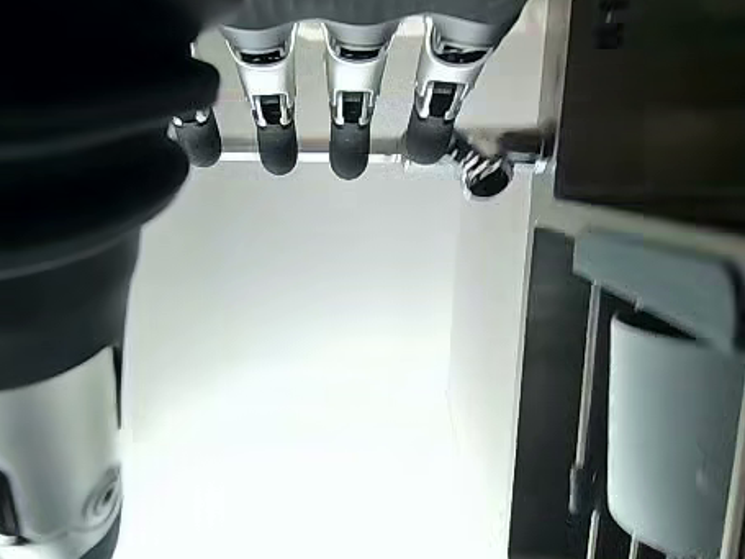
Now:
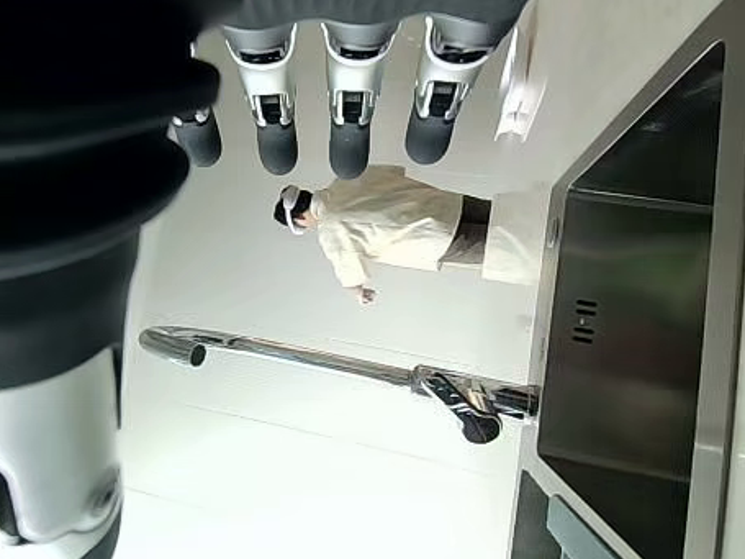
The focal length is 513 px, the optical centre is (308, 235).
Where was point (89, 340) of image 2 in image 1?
on the gripper
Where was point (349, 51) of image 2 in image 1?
on the gripper
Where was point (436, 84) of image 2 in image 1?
on the gripper
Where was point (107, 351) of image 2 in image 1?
on the gripper
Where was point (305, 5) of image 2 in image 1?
on the gripper
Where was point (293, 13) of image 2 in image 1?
on the gripper
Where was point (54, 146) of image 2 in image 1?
on the gripper
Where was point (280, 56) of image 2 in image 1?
on the gripper
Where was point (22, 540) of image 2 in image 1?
on the gripper
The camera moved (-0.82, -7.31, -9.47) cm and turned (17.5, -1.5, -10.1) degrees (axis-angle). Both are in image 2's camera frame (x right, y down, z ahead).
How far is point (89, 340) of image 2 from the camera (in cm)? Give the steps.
In image 1: it moves with the camera, so can't triangulate
Depth: about 6.6 cm
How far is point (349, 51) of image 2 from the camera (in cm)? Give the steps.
In image 1: it moves with the camera, so can't triangulate
Depth: about 13.4 cm
